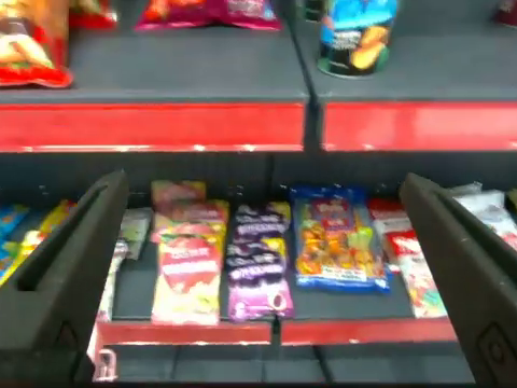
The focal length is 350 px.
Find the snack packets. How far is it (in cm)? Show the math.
Pixel: (261, 259)
Opposite edges: (226, 262), (287, 260)
Apparent size = √((287 - 226)² + (262 - 260)²) = 61 px
True size ≈ 11.4 cm
Distance from the camera = focal length · true size / apparent size = 350 · 11.4 / 61 = 65.4 cm
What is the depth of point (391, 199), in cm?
78.2
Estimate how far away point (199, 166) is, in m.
0.72
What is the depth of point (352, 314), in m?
0.60
